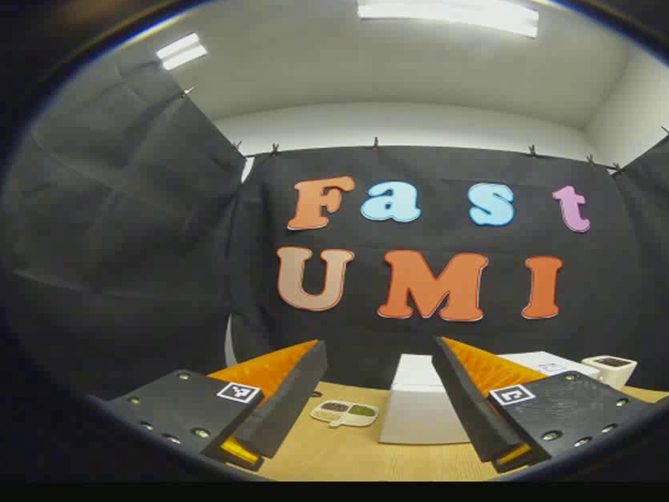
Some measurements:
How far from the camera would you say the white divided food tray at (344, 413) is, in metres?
Approximately 0.48 m.
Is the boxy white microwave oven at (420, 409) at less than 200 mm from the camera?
No.
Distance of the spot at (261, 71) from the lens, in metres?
Approximately 1.40 m.
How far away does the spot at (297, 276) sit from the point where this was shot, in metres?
Approximately 0.95 m.
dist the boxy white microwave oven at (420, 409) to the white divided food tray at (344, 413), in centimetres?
Approximately 27 cm.
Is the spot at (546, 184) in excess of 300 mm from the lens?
Yes.
